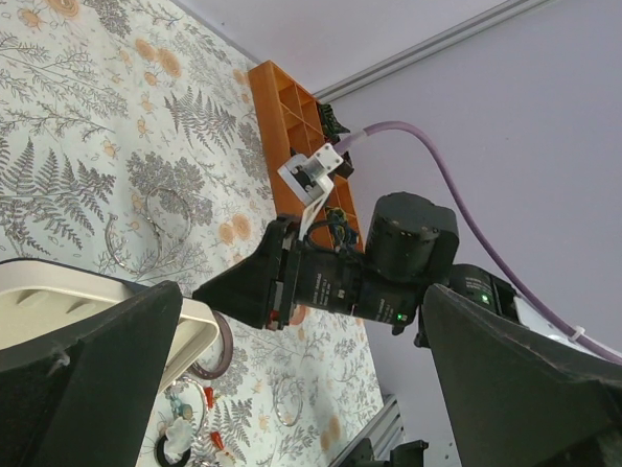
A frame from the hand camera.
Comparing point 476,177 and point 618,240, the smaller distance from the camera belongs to point 618,240.
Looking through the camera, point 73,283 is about 21.1 centimetres away.
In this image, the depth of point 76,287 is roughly 21.1 centimetres.
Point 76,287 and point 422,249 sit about 23.3 centimetres from each other.
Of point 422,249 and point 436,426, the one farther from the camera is point 436,426.
